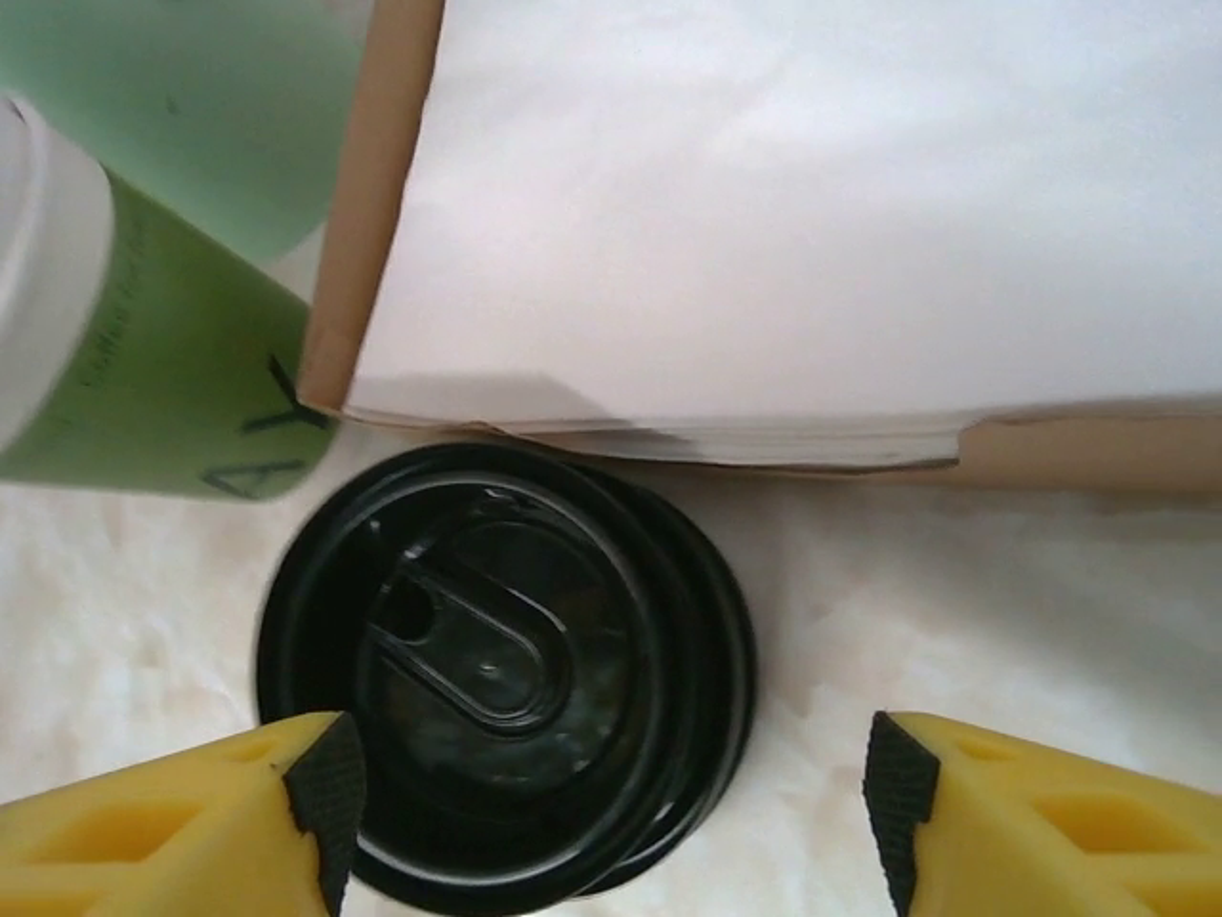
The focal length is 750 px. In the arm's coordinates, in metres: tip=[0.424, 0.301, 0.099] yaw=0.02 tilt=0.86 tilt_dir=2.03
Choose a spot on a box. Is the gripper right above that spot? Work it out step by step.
Box: at (1156, 453)
Spot straight below the gripper: (751, 732)
Error right in the picture ≈ 0.072 m
Error up in the picture ≈ 0.044 m
Picture right, in the arm's axes = (cos(yaw), sin(yaw)) = (cos(0.02), sin(0.02)) = (1.000, 0.020)
Picture up, in the arm's axes = (-sin(yaw), cos(yaw)) = (-0.020, 1.000)
Move = error right × picture right + error up × picture up = 0.072 × (1.000, 0.020) + 0.044 × (-0.020, 1.000) = (0.071, 0.045) m
New position = tip + move = (0.424, 0.301) + (0.071, 0.045) = (0.495, 0.346) m
Length of the move = √(0.071² + 0.045²) = 0.084 m
Lined up (within 0.02 m)? 0.084 ≥ 0.02, so no
